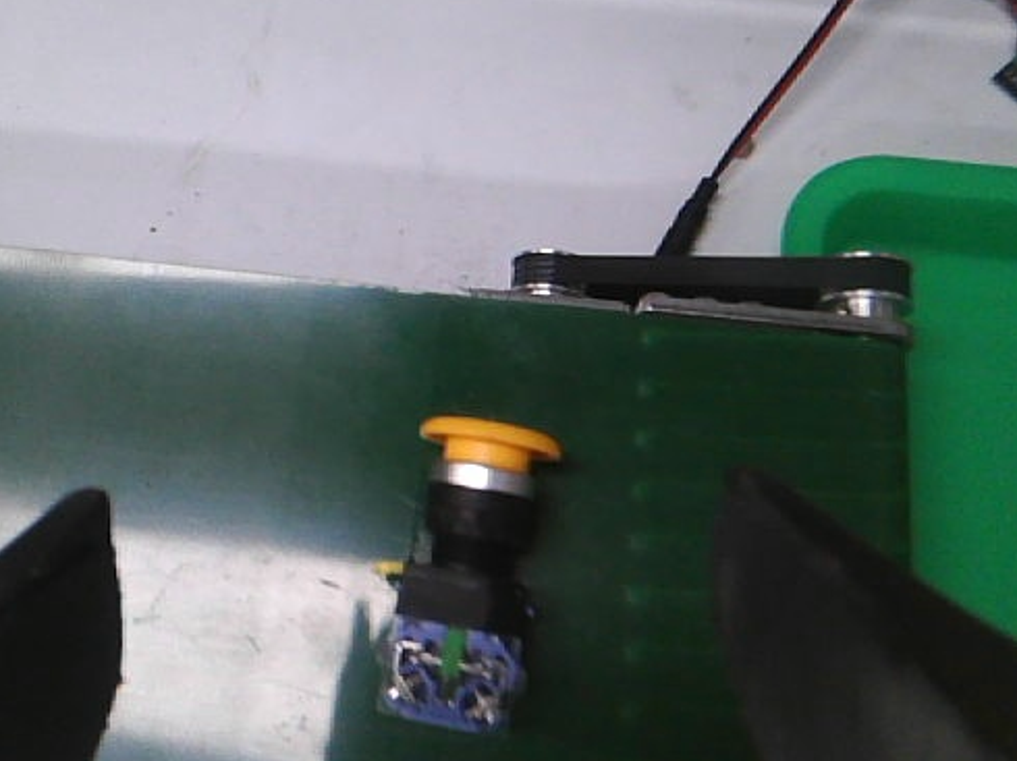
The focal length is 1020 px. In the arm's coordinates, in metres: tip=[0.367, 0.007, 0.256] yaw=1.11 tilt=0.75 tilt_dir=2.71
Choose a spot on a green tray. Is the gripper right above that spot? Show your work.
Green tray: at (988, 235)
Going straight down, the gripper lands at: (452, 637)
Error right in the picture: about 0.191 m
Error up in the picture: about 0.134 m
Picture right, in the arm's axes = (cos(yaw), sin(yaw)) = (cos(1.11), sin(1.11)) = (0.445, 0.896)
Picture up, in the arm's axes = (-sin(yaw), cos(yaw)) = (-0.896, 0.445)
Move = error right * picture right + error up * picture up = 0.191 * (0.445, 0.896) + 0.134 * (-0.896, 0.445) = (-0.035, 0.231) m
Target = tip + move = (0.367, 0.007) + (-0.035, 0.231) = (0.332, 0.238) m
Length of the move = sqrt((-0.035)^2 + 0.231^2) = 0.234 m
Lined up (within 0.02 m)? 0.234 >= 0.02, so no
